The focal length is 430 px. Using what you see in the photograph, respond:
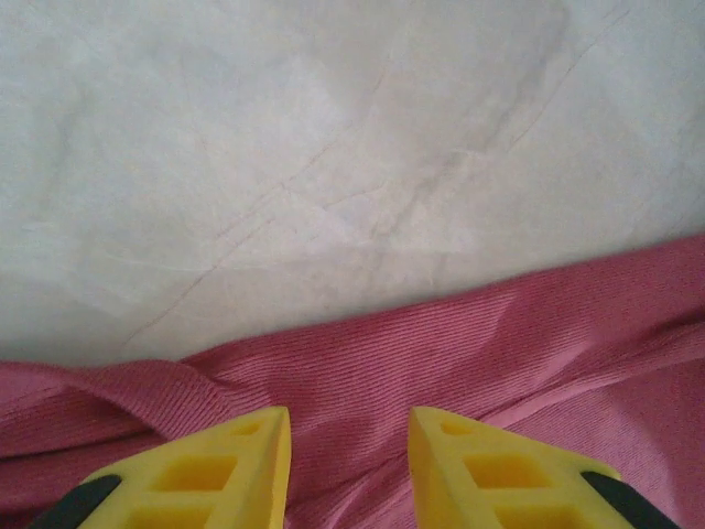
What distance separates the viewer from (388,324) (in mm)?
167

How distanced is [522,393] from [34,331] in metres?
0.188

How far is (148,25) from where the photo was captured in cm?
13.4

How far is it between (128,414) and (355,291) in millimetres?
86

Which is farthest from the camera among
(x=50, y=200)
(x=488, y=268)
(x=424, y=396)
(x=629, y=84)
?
(x=629, y=84)

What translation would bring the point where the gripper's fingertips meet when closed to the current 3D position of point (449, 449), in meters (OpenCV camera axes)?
(0.016, -0.005, -0.023)

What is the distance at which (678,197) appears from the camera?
254mm

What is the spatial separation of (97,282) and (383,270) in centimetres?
10.0

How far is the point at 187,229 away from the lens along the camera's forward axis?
141 mm

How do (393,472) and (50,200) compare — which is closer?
(50,200)

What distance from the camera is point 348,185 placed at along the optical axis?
0.164 metres

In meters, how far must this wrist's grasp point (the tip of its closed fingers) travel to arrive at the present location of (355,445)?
0.073

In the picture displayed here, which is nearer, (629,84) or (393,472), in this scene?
(393,472)

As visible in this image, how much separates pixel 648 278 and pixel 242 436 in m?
0.237

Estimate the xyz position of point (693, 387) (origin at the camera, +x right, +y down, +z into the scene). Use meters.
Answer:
(0.213, 0.075, 0.263)

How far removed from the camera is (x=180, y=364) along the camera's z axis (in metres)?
0.134

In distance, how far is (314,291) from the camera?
6.32 inches

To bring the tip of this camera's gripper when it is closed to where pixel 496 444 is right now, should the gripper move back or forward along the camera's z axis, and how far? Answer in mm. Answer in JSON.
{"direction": "back", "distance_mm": 21}

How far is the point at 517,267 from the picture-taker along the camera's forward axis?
20.2cm

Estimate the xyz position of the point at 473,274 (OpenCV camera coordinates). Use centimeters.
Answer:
(5.6, 0.4, 19.2)

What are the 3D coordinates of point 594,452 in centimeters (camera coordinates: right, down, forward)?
(13.3, 10.0, 23.0)

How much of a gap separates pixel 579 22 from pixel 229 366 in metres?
0.230

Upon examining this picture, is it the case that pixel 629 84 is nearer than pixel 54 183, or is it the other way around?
pixel 54 183

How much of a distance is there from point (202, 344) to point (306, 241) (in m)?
0.051

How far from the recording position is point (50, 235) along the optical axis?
12.5 cm

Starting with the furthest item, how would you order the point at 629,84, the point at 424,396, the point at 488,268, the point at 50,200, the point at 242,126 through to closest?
1. the point at 629,84
2. the point at 488,268
3. the point at 424,396
4. the point at 242,126
5. the point at 50,200

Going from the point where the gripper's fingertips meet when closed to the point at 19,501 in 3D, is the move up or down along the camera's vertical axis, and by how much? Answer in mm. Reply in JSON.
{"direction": "down", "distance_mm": 29}
